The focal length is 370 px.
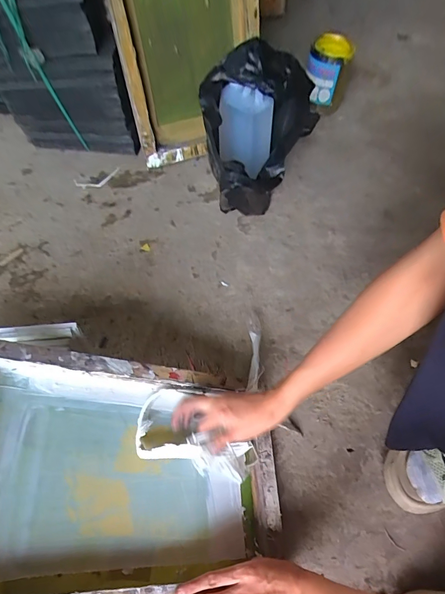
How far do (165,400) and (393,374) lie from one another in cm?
37.7

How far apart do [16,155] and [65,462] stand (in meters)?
0.931

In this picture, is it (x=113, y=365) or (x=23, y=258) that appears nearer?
(x=113, y=365)

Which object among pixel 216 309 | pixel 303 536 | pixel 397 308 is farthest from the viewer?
pixel 216 309

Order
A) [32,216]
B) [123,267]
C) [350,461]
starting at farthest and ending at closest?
1. [32,216]
2. [123,267]
3. [350,461]

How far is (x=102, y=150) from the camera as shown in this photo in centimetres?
107.2

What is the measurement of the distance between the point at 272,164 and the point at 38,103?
0.579m

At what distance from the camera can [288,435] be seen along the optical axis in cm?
53.1

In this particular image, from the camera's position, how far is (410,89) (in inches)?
54.00

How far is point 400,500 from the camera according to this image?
0.444 meters

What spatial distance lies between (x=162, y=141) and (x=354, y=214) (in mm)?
505

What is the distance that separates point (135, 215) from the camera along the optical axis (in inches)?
35.63

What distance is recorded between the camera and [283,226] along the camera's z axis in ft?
2.854

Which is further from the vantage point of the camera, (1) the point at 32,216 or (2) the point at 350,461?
(1) the point at 32,216

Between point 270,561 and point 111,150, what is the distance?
1016mm

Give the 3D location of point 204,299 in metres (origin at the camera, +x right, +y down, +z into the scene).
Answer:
(-0.033, 0.023, 0.732)

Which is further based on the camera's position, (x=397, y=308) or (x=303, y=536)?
(x=303, y=536)

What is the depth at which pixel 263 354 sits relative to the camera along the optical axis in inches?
25.15

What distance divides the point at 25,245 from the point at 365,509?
835 mm

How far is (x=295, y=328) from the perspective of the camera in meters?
0.673

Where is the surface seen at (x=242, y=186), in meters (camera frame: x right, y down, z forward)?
(0.035, -0.162, 0.690)

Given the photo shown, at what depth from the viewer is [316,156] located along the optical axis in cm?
103.8

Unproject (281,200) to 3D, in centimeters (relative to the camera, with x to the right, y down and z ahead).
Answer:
(13.5, -19.0, 93.2)
